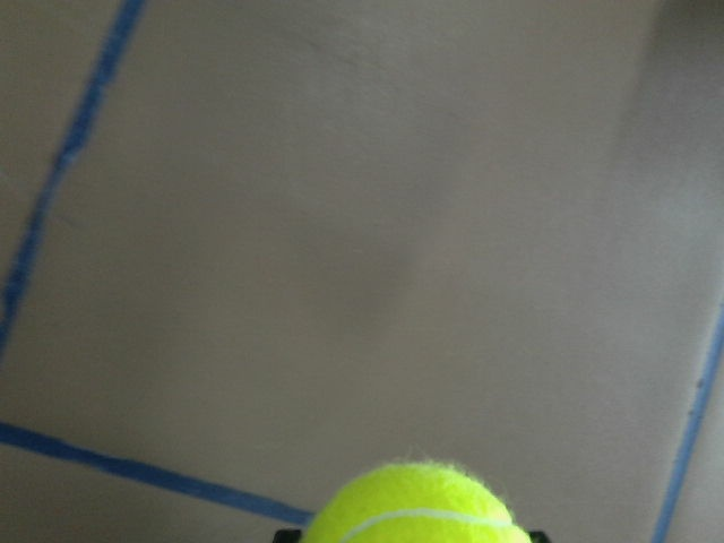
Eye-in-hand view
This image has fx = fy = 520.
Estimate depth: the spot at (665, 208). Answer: 0.339 metres
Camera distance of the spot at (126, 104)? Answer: 0.265 metres
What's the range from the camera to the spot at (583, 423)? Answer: 0.326 metres
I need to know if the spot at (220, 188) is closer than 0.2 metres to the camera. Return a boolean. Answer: false
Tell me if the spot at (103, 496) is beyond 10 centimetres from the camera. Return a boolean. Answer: true
